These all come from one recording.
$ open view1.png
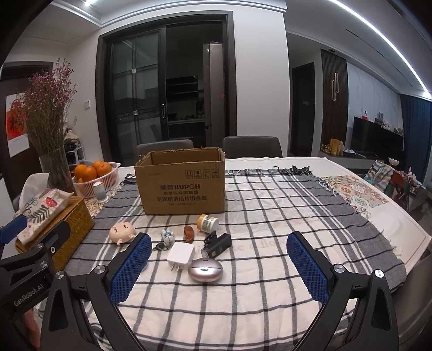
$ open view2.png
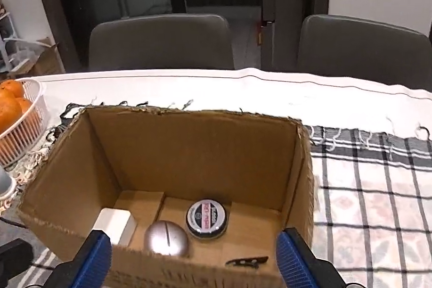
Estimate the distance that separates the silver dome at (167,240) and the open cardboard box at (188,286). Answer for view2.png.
The vector from the silver dome at (167,240) to the open cardboard box at (188,286) has a length of 11.0 cm.
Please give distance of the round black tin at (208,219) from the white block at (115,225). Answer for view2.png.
Taking depth into account, the round black tin at (208,219) and the white block at (115,225) are 11.0 cm apart.
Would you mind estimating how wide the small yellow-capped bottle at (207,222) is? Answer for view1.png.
To grasp the small yellow-capped bottle at (207,222), the gripper must open about 5.2 cm.
